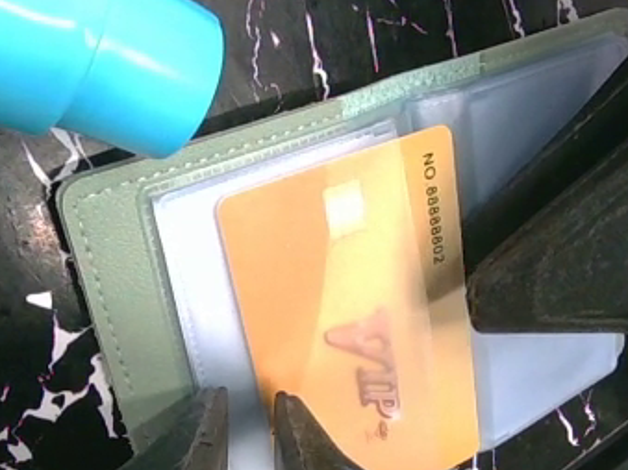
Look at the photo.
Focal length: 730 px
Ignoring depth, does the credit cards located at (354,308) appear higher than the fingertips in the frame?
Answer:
yes
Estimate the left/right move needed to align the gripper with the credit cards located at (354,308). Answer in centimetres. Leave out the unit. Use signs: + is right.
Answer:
+2.3
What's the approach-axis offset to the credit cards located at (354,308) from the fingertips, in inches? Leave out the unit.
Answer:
0.8
